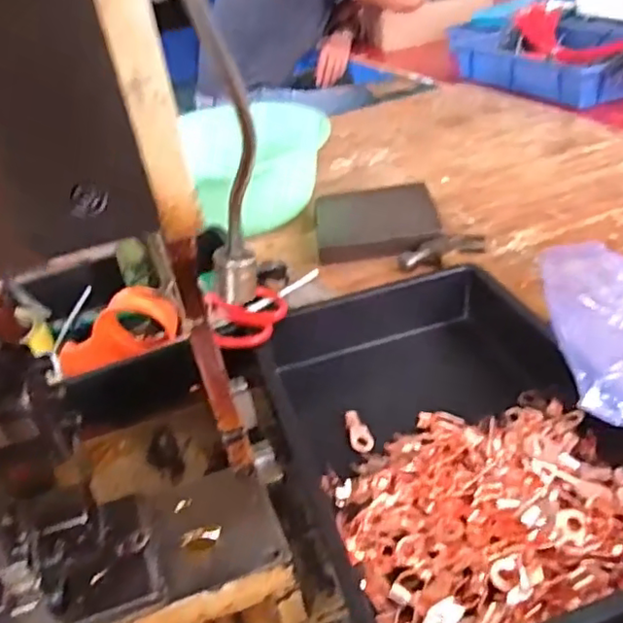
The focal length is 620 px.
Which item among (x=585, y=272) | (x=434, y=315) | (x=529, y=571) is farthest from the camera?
(x=434, y=315)

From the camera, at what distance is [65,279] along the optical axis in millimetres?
710

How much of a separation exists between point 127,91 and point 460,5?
1.857 meters

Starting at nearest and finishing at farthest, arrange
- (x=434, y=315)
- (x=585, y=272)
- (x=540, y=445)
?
(x=540, y=445) < (x=585, y=272) < (x=434, y=315)

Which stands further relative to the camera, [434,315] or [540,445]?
[434,315]

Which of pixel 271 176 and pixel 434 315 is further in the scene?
pixel 271 176

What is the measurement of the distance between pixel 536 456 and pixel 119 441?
0.348 meters

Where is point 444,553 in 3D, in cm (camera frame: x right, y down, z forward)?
(9.2, 16.7, 41.6)

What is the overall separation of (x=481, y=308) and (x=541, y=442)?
0.200 m

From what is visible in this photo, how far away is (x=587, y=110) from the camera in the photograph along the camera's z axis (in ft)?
3.860

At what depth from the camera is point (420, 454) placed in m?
0.475

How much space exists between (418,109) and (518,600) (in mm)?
1099

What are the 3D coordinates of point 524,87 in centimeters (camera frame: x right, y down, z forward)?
(43.5, -45.3, 127.8)

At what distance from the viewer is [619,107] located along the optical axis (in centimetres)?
116.3

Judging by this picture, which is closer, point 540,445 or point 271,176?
point 540,445

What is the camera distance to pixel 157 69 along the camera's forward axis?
0.712 ft

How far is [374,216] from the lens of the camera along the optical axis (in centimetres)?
82.2

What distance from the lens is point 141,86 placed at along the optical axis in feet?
0.711

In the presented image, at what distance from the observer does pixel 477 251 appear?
0.753m

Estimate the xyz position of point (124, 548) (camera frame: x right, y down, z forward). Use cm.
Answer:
(-10.9, 13.9, 35.9)

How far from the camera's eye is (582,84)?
1180 mm

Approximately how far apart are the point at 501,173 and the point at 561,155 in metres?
0.112

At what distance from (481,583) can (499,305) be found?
0.288 meters
